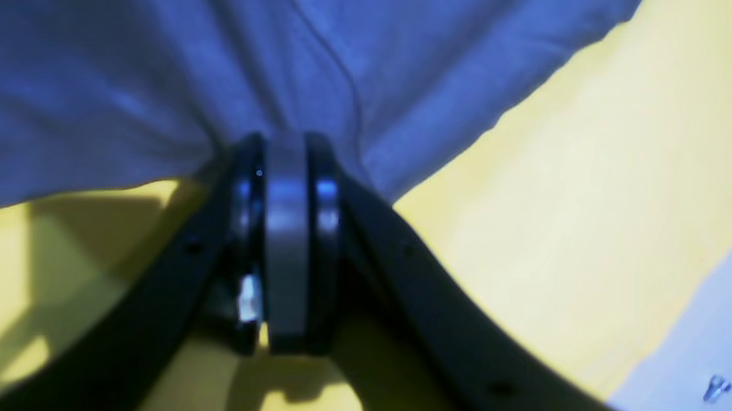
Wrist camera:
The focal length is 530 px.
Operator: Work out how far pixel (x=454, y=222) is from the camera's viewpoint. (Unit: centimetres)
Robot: 23.4 centimetres
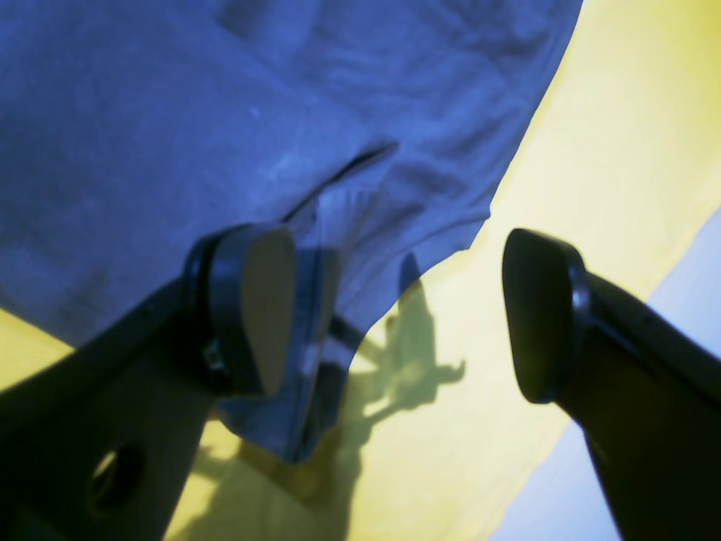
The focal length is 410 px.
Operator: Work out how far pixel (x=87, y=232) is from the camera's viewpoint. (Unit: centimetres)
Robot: 17.7 centimetres
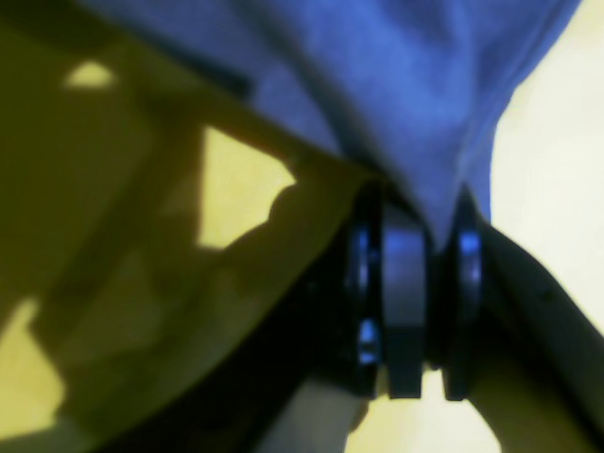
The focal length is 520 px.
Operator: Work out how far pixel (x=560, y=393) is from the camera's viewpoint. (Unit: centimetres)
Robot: 5.8 centimetres
